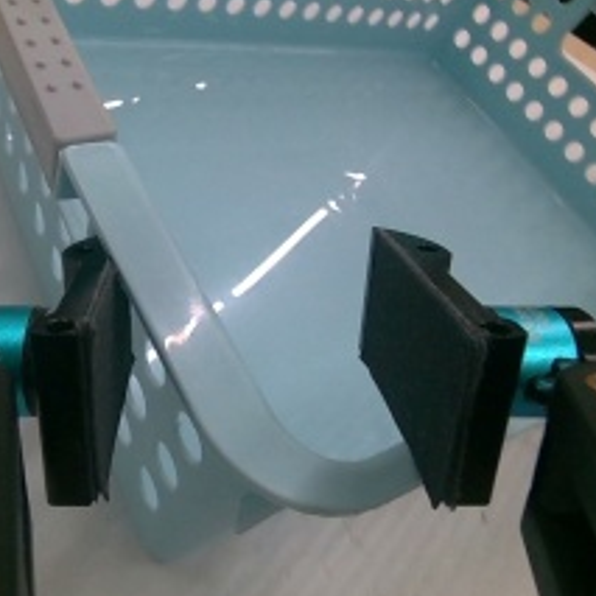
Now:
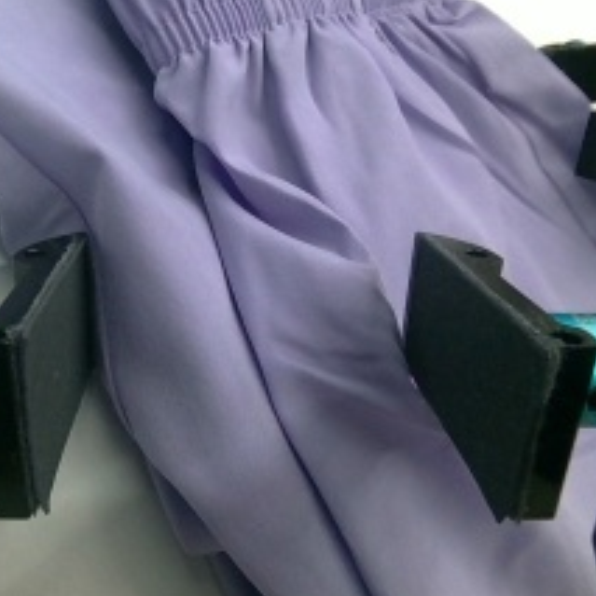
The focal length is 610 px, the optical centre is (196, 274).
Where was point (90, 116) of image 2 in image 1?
out of view
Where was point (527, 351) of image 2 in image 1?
on the gripper
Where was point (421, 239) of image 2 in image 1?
on the gripper
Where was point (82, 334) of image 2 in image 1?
on the gripper
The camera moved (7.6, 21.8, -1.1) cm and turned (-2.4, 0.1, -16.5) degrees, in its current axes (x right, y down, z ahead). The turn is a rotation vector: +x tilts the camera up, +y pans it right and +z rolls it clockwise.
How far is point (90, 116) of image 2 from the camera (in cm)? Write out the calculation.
Match in image 1: out of view, so can't triangulate
Depth by eye: about 10.0 cm
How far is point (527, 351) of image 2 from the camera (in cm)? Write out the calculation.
Match in image 1: it moves with the camera, so can't triangulate
Depth by eye: about 6.8 cm
